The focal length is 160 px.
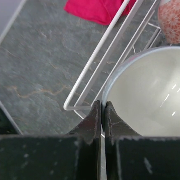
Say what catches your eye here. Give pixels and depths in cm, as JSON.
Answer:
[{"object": "white bowl", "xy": [167, 88], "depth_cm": 16.3}, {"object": "dish rack", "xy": [94, 53], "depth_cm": 18.0}]

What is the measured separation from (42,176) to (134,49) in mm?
302

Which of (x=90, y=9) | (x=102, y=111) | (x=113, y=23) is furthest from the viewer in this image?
(x=90, y=9)

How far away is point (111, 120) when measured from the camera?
0.315 ft

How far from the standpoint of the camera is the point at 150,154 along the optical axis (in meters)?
0.03

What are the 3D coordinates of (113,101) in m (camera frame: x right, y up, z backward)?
(0.022, -0.012, -0.154)

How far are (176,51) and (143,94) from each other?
0.188 feet

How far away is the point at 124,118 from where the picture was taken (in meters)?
0.17

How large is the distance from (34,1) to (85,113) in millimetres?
339

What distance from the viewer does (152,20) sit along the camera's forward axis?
0.29 metres

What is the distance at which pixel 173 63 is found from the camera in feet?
0.47

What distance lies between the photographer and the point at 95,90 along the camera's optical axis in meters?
0.33

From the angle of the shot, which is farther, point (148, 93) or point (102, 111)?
point (148, 93)

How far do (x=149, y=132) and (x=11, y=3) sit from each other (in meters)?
0.55

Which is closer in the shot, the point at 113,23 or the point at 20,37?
the point at 113,23

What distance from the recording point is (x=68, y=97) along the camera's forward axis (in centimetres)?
19.4

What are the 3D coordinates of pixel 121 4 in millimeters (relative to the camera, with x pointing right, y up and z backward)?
(60, 164, -299)

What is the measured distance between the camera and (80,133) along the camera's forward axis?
3.12 inches
